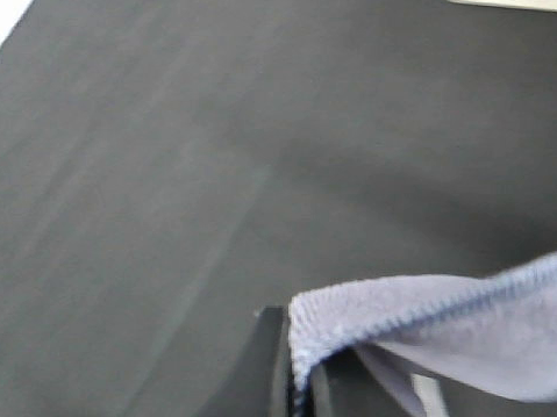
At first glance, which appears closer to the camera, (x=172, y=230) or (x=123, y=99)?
(x=172, y=230)

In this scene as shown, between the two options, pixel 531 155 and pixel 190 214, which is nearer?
pixel 531 155

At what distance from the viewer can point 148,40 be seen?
59.4 centimetres

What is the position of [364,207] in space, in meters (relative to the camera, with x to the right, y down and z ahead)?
(0.061, -0.001, 0.407)

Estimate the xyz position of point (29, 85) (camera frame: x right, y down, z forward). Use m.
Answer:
(-0.285, -0.142, 0.666)

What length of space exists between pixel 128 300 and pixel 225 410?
16.38 inches

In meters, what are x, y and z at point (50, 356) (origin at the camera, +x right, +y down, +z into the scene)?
(-0.192, 0.124, 0.494)

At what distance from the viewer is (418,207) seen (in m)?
0.388

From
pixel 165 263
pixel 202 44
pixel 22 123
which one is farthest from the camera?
pixel 22 123

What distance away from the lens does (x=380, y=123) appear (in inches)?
16.74

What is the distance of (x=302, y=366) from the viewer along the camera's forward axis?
0.311ft

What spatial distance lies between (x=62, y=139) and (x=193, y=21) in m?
0.183

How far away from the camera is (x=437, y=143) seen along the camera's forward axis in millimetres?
398

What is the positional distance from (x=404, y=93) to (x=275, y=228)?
14.0 cm

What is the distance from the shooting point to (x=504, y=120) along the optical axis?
382 mm

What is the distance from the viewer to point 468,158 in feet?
1.258

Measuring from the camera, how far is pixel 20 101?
662mm

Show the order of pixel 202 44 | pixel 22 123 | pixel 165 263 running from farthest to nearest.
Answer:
pixel 22 123, pixel 202 44, pixel 165 263

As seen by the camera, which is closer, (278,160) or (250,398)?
(250,398)

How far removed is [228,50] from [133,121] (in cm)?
11.6

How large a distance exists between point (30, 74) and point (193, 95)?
0.257 meters

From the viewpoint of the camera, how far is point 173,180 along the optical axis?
1.650 feet

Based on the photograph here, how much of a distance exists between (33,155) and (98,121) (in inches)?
3.48
